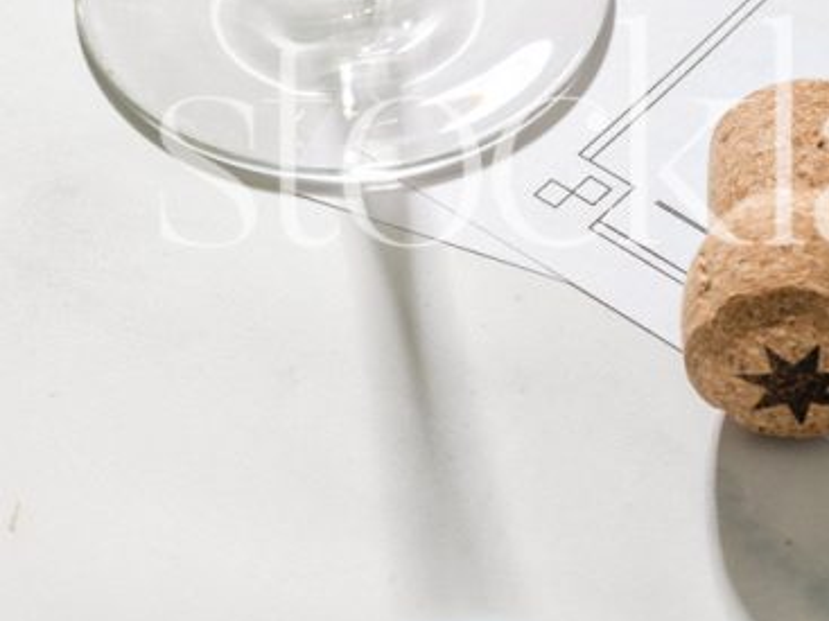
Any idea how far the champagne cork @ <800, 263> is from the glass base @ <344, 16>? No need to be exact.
~10 centimeters
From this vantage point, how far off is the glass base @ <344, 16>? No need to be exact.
~55 centimeters
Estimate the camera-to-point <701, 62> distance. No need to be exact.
~54 centimeters
